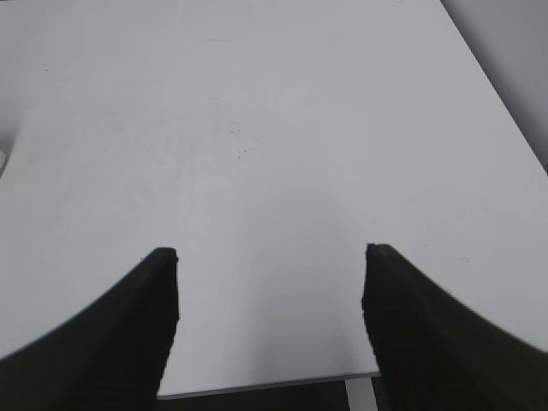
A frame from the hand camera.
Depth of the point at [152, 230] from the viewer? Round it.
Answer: About 40 cm
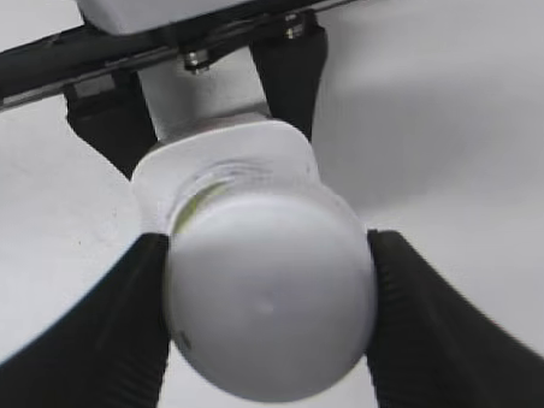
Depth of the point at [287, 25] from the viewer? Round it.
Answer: About 20 cm
